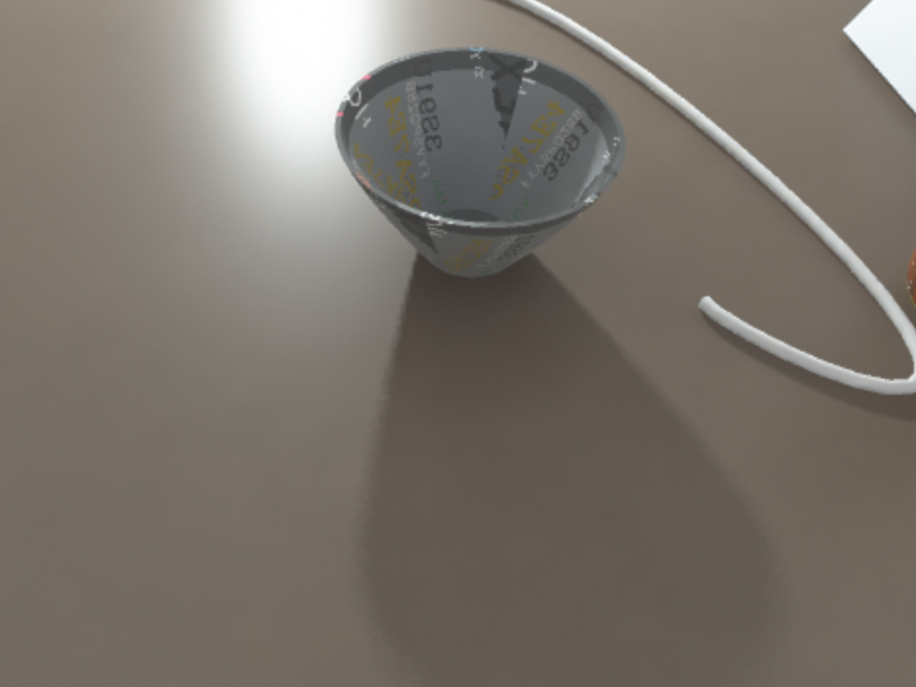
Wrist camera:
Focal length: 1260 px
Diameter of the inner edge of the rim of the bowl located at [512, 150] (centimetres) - 10.5 centimeters
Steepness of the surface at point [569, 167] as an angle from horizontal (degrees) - 58 degrees
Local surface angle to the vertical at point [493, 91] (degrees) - 30 degrees
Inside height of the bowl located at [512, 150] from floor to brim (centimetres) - 5.4 centimeters
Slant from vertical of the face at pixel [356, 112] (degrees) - 27 degrees
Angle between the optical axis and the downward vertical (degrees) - 44 degrees
